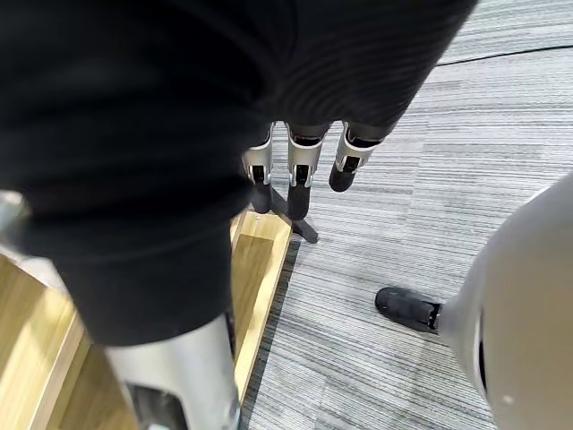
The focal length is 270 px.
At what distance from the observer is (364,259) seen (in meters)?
0.576

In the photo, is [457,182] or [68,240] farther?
[457,182]

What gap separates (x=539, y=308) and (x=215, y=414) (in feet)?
0.511

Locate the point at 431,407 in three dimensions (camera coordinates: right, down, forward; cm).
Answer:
(25.9, 30.4, 45.4)

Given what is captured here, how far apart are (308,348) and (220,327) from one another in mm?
562

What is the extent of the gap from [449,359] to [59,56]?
0.592 meters

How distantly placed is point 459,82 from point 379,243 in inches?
16.21

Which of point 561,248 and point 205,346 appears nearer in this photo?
point 205,346

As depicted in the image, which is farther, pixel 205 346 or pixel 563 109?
pixel 563 109

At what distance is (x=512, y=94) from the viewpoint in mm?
546

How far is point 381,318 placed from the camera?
52.8 centimetres

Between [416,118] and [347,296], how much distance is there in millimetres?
439

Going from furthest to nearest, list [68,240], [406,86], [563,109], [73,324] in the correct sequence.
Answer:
[563,109] → [73,324] → [406,86] → [68,240]

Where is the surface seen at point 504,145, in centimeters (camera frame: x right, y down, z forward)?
(44.6, -16.1, 52.7)

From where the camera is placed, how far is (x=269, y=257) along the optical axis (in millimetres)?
557

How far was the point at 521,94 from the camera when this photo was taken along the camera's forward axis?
1.766ft

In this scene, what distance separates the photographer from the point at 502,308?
15.5cm

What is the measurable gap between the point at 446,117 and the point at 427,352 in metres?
0.490

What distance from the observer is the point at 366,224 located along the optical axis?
0.599 meters

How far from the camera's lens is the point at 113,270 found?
1.92 inches

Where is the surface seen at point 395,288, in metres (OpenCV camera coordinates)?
(0.229, 0.119, 0.529)

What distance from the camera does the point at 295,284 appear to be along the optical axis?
24.86 inches

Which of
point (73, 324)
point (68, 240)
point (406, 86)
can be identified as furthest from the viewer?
point (73, 324)
